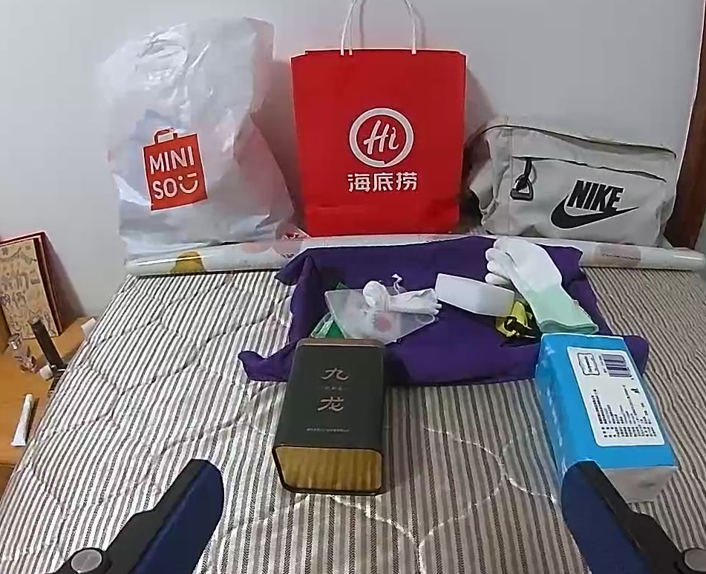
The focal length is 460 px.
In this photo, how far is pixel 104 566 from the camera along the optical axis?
2.56 inches

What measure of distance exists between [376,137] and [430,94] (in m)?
0.093

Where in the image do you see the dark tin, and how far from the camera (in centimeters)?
(332, 415), 32.3 centimeters

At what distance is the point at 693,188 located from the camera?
69.2cm

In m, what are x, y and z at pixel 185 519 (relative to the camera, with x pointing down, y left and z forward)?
(0.050, 0.038, 0.087)

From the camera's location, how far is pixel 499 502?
12.44 inches

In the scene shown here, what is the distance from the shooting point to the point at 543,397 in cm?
38.9

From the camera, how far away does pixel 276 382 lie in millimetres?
443

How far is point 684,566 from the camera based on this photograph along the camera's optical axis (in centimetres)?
5.5

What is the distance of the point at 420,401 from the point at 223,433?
18.7 cm

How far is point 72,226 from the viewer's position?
0.767 m

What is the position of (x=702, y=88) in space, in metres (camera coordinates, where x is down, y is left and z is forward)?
(-0.398, -0.630, 0.606)

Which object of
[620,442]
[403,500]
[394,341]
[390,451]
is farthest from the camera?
[394,341]

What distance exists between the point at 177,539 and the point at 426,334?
0.418 meters

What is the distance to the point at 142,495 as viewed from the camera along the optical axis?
1.086ft

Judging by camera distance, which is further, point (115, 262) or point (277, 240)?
point (115, 262)

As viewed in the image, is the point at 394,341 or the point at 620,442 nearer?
the point at 620,442

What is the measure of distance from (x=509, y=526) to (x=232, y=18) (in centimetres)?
63.9
